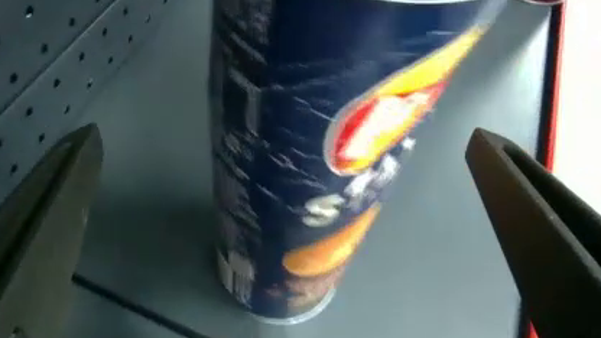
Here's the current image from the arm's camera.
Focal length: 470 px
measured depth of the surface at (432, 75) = 11.0 centimetres
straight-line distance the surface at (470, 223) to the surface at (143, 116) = 21.6 centimetres
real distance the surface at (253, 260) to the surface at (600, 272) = 12.2 centimetres
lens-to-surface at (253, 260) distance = 18.6 centimetres
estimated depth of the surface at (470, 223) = 29.4 centimetres
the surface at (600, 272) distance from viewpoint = 8.8 centimetres
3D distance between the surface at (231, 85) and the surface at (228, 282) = 14.0 centimetres
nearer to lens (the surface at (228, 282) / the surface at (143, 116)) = the surface at (228, 282)
